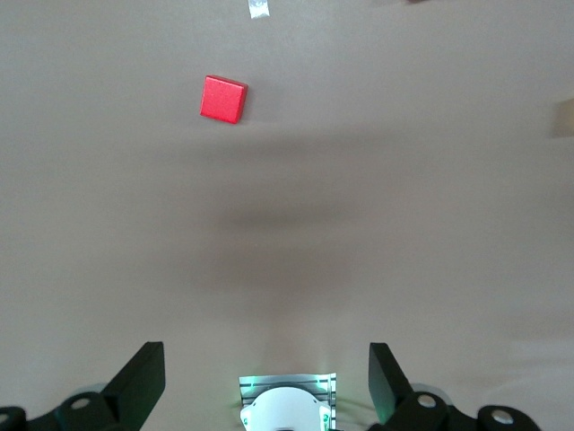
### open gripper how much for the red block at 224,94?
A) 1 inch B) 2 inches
B

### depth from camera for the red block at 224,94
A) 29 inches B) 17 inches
B

